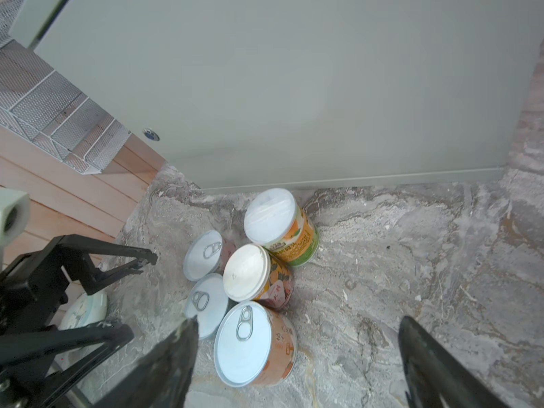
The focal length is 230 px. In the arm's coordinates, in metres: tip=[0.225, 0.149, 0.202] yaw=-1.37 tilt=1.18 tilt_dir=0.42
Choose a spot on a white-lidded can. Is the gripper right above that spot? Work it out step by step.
White-lidded can: at (256, 342)
Where the gripper would land: (382, 363)
Error right in the picture ≈ -0.114 m
Error up in the picture ≈ 0.018 m
Picture right, in the arm's axes = (cos(yaw), sin(yaw)) = (cos(-1.37), sin(-1.37)) = (0.199, -0.980)
Picture up, in the arm's axes = (-sin(yaw), cos(yaw)) = (0.980, 0.199)
Move = error right * picture right + error up * picture up = -0.114 * (0.199, -0.980) + 0.018 * (0.980, 0.199) = (-0.005, 0.115) m
New position = tip + move = (0.225, 0.149) + (-0.005, 0.115) = (0.220, 0.264) m
Distance to move = sqrt((-0.005)^2 + 0.115^2) = 0.115 m
Lined up (within 0.02 m)? 0.115 >= 0.02, so no
